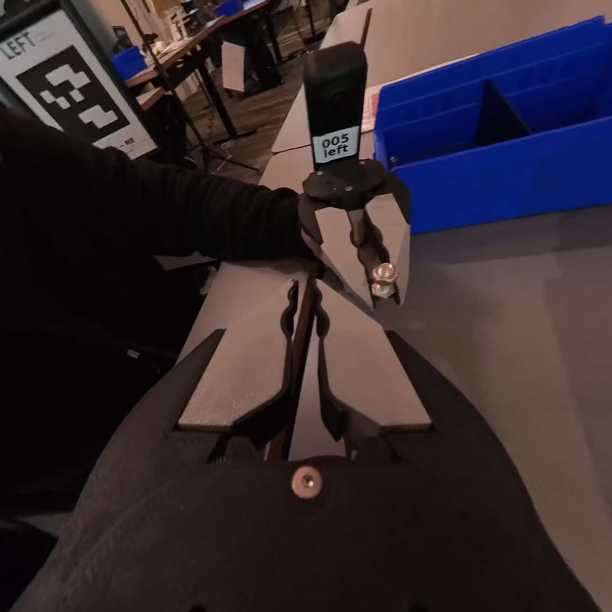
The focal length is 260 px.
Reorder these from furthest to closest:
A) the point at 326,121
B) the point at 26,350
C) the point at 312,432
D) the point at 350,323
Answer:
the point at 26,350 > the point at 312,432 > the point at 326,121 > the point at 350,323

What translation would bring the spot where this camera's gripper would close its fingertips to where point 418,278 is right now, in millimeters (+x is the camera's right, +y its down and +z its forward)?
(130, -17, 145)

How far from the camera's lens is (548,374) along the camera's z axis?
0.691ft

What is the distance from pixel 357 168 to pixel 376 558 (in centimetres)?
26.0

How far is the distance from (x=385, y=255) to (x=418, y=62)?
74.9cm

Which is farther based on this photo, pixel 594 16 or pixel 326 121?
pixel 594 16

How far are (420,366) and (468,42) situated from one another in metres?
0.898

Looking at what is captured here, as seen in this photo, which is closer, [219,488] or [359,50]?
[219,488]

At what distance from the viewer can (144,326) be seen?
0.407 m

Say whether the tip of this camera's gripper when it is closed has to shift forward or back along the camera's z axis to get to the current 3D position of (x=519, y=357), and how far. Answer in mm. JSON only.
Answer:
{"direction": "forward", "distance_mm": 71}

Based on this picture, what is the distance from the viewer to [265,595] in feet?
0.123

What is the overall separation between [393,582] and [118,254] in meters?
0.478

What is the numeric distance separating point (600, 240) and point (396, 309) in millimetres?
210

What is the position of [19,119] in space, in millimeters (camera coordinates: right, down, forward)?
(-352, -229, 315)

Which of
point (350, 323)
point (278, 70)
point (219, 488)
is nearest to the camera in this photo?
point (219, 488)

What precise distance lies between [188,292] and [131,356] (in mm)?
209

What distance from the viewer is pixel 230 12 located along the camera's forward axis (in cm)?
282.1

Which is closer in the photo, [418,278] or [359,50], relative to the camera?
[359,50]

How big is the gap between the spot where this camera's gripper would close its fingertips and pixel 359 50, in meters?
0.165

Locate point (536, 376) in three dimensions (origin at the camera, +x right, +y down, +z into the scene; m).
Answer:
(0.191, 0.058, 0.213)

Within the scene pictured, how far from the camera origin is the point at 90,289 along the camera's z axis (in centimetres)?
34.7

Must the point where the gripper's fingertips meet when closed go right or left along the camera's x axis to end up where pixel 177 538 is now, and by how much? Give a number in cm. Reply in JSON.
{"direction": "left", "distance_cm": 2.1}

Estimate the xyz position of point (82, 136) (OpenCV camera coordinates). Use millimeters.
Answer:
(-566, -429, 651)

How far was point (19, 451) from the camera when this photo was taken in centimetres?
29.2

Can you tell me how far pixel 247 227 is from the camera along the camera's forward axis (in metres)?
0.359

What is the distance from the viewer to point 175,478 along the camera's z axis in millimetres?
54

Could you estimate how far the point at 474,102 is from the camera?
1.190ft
